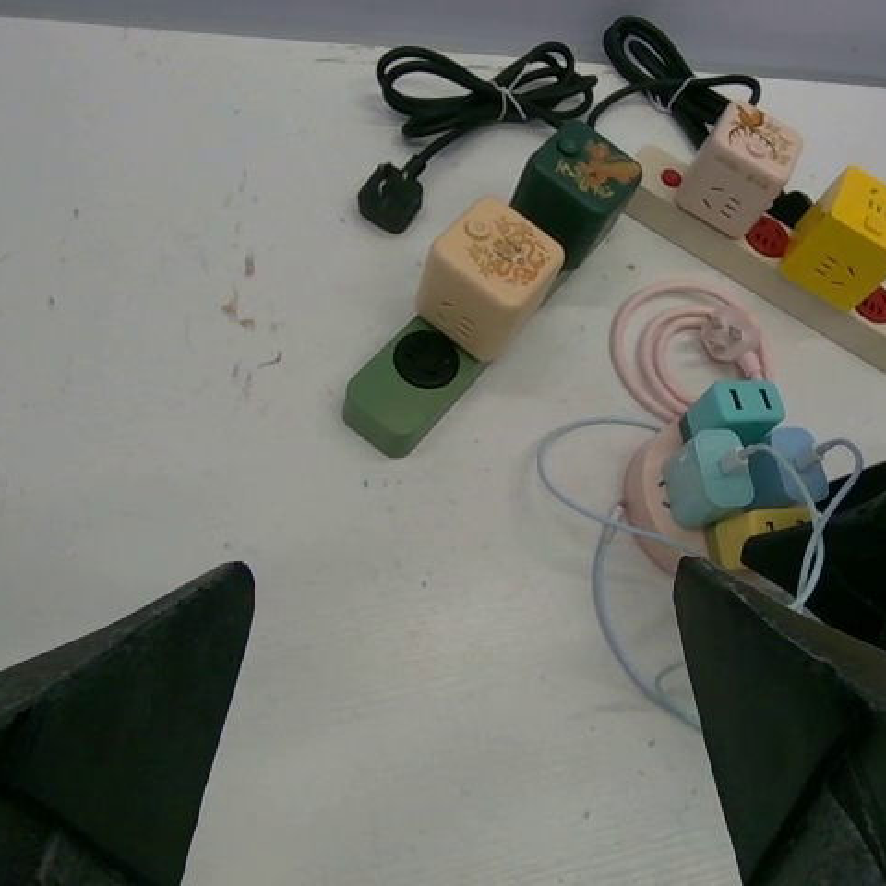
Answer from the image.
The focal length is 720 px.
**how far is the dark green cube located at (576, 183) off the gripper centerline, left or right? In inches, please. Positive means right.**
+2.0

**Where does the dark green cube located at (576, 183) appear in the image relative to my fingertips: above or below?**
above

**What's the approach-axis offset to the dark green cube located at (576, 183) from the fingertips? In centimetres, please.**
30.1

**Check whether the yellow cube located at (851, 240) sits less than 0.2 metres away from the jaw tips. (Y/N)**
N

